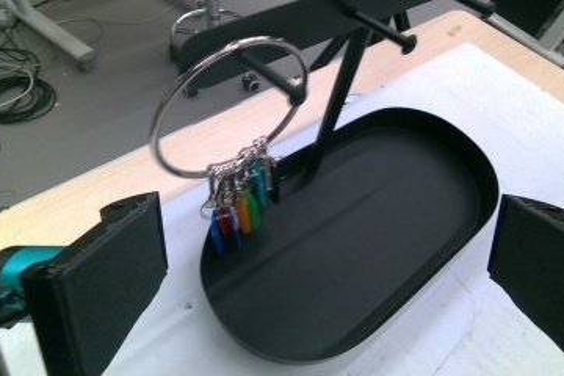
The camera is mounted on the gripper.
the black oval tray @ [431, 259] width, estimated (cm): 13.2
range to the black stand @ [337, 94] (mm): 246
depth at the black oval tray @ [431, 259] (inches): 11.8
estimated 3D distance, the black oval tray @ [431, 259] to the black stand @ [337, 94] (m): 0.167
